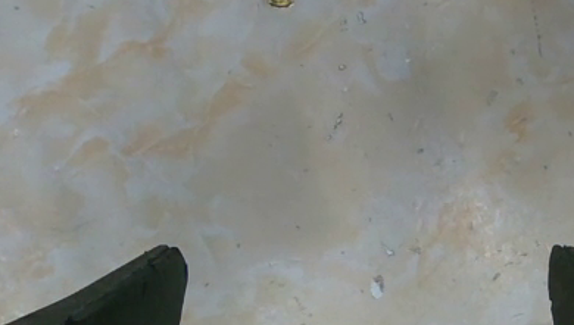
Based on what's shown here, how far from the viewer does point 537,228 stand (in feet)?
0.809

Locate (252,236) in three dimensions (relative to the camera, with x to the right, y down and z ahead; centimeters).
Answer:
(-1.2, 2.7, 23.7)

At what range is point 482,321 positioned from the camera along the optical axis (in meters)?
0.248

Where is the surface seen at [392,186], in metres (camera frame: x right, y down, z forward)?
(0.041, 0.009, 0.240)

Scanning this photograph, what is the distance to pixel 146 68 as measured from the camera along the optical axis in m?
0.227

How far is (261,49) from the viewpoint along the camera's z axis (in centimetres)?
23.0

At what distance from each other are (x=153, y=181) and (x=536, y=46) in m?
0.153

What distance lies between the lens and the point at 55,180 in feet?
0.750

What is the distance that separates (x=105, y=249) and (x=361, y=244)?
92mm

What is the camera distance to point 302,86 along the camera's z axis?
233 millimetres

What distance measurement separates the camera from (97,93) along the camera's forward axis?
0.227m

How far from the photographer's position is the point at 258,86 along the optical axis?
0.231 m

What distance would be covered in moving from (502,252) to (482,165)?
3.7 cm

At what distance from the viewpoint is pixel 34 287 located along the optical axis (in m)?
0.232

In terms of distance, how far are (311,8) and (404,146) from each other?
0.061 metres

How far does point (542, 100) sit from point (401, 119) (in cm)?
5.8

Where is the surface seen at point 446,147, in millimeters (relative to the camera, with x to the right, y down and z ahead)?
(62, -6, 240)
